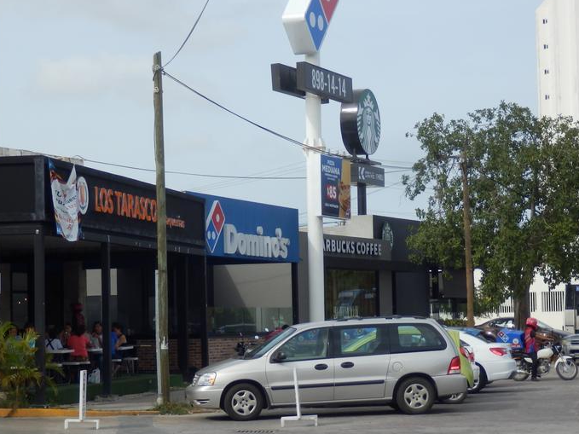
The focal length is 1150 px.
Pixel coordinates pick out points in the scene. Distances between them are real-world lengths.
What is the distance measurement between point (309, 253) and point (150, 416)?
15623 mm

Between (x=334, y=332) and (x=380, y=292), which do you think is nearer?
(x=334, y=332)

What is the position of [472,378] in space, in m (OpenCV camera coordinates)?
(3.47, 3.05, 21.73)

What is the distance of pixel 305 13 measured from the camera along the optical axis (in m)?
35.4

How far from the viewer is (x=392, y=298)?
154ft

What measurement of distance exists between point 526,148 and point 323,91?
10.7 metres

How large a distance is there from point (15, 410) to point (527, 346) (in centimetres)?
1456

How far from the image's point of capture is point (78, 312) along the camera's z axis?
93.2 ft

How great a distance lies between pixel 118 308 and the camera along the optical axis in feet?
117

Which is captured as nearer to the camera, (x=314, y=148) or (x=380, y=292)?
(x=314, y=148)

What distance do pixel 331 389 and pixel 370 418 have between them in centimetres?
92

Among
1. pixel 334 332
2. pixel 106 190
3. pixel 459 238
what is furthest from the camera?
pixel 459 238

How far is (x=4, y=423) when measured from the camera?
19.9 meters

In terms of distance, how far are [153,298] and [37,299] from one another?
13217mm

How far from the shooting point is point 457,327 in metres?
27.9

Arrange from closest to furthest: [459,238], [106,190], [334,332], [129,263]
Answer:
[334,332] → [106,190] → [129,263] → [459,238]

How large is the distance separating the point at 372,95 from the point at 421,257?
720 centimetres

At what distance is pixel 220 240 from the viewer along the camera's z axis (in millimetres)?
31260

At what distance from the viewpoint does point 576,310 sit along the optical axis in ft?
185

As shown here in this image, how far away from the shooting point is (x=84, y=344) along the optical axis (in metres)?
24.9

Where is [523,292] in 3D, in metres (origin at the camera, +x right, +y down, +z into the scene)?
(9.21, 2.95, 45.30)

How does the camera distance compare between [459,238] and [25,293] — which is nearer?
[25,293]

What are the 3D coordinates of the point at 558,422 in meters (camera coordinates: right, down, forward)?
(4.29, 3.29, 18.39)
